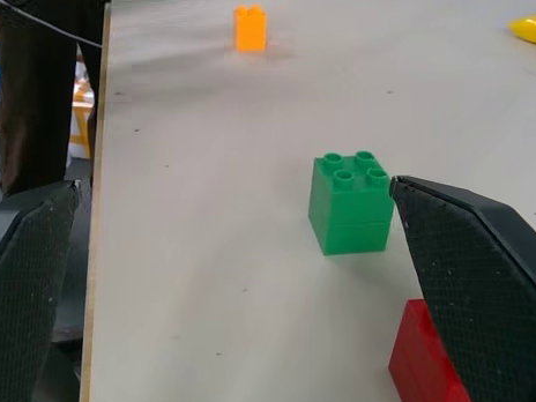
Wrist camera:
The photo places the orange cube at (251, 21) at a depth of 48.2 cm.
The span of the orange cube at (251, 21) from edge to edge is 3.3 cm.
